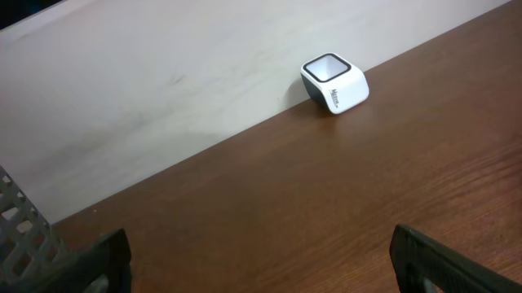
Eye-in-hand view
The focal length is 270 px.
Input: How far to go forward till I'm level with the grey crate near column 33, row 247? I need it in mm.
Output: 147 mm forward.
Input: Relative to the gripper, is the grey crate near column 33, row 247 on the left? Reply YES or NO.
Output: YES
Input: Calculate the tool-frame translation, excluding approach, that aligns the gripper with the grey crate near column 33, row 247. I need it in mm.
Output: 260 mm left; 163 mm down.
